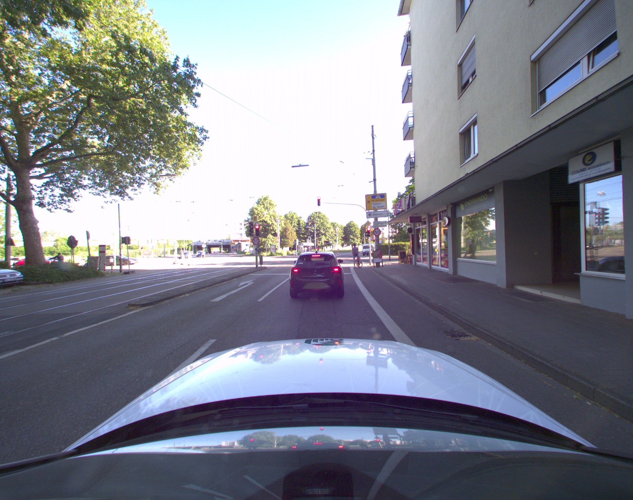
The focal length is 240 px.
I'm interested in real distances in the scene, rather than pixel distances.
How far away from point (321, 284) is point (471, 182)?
5.42 metres

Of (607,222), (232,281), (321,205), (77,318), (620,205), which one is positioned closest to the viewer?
(620,205)

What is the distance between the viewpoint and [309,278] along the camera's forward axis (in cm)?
703

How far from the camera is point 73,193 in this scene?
18121mm

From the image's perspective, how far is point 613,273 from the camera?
4.38m

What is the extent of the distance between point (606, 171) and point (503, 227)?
2972 millimetres

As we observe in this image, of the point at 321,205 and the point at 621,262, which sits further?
the point at 321,205

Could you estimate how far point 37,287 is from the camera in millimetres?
12249

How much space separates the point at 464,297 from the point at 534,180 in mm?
4164

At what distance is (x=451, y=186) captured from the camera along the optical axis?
7.54m

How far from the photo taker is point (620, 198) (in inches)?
160

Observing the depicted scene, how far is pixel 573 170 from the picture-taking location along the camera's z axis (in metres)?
4.87

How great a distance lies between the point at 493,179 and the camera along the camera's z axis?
271 inches

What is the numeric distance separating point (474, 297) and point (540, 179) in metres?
4.11

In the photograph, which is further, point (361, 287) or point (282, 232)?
point (282, 232)

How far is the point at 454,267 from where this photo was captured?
415 inches

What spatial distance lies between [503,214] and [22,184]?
2485 centimetres

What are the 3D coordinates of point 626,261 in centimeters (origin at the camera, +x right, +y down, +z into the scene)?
(517, 22, 400)

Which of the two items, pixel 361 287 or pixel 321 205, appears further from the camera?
pixel 321 205

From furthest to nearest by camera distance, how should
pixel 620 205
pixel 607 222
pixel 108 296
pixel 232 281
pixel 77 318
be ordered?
pixel 232 281 > pixel 108 296 > pixel 77 318 > pixel 607 222 > pixel 620 205

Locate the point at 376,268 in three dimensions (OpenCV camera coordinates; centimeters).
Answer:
(364, 131, 1553)

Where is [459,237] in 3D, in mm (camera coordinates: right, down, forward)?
(6156, -465, 10536)

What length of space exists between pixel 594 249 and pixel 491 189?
334 cm
